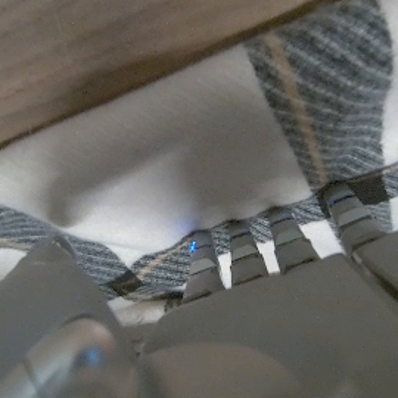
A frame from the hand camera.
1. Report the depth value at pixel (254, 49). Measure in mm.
97
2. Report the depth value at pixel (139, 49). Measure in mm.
94
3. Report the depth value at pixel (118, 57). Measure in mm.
96
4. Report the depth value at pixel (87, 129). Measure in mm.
109
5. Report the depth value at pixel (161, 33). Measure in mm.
91
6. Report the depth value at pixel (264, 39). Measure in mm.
95
